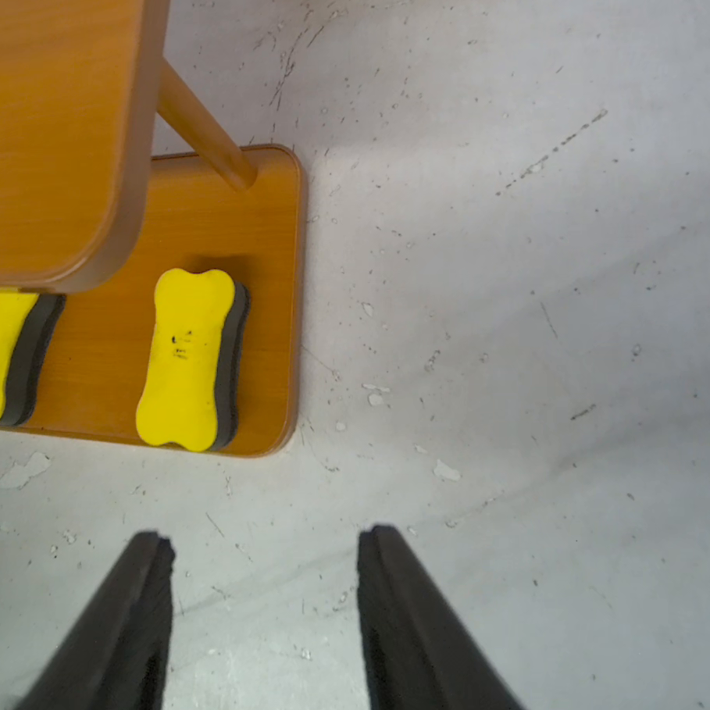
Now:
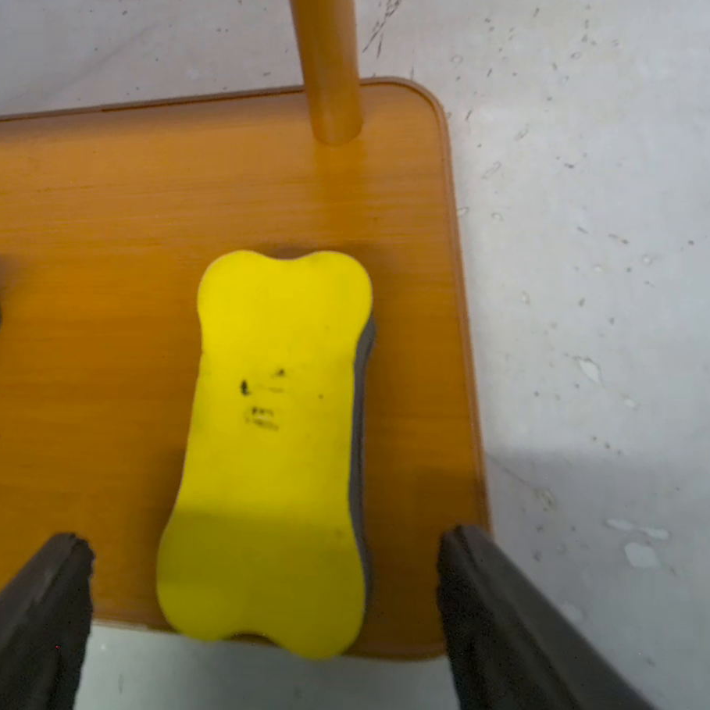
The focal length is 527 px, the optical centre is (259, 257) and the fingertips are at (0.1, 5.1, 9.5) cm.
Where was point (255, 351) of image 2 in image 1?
[178, 321]
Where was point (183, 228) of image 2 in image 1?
[156, 243]
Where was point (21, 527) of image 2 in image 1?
[84, 401]
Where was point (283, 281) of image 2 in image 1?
[194, 286]
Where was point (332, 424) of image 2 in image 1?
[209, 357]
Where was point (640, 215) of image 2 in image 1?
[411, 217]
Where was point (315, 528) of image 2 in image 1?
[199, 401]
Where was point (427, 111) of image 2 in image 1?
[292, 165]
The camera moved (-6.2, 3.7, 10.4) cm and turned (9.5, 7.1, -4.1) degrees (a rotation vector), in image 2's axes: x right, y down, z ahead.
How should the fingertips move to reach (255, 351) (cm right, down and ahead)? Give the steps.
Match in image 1: (178, 321)
Lens distortion: small
Without the rotation = (178, 321) rotated by (-9.5, -7.1, 4.1) degrees = (97, 407)
Parallax in x = 97 - 255 = -158 px
Pixels from centre = 97 - 259 = -162 px
Depth = (focal length · move right - pixels from centre · move ahead) / parallax = (527 · (-6.2) - (-162) · 10.4) / (-158) = (-3267.4 - (-1684.8)) / (-158) = -1582.6 / (-158) = 10.0 cm
Right of the camera = (x - centre x) · depth / focal length = (255 - 259) · 10.0 / 527 = -0.1 cm
Down from the camera = (y - centre y) · depth / focal length = (351 - 257) · 10.0 / 527 = 1.8 cm
From the fingertips = (right, down, depth) - fingertips = (-0.1, 1.8, 10.0) - (0.1, 5.1, 9.5) = (-0.2, -3.3, 0.5) cm
If I closed now, would that point be between the fingertips? no
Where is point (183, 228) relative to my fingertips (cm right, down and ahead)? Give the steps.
Match in image 1: (156, 243)
Lens distortion: small
Without the rotation = (156, 243) rotated by (-9.5, -7.1, 4.1) degrees = (83, 322)
Parallax in x = 83 - 183 = -100 px
Pixels from centre = 83 - 259 = -176 px
Depth = (focal length · move right - pixels from centre · move ahead) / parallax = (527 · (-6.2) - (-176) · 10.4) / (-100) = (-3267.4 - (-1830.4)) / (-100) = -1437 / (-100) = 14.4 cm
Right of the camera = (x - centre x) · depth / focal length = (183 - 259) · 14.4 / 527 = -2.1 cm
Down from the camera = (y - centre y) · depth / focal length = (228 - 257) · 14.4 / 527 = -0.8 cm
From the fingertips = (right, down, depth) - fingertips = (-2.1, -0.8, 14.4) - (0.1, 5.1, 9.5) = (-2.2, -5.9, 4.9) cm
If I closed now, would that point be between the fingertips? no
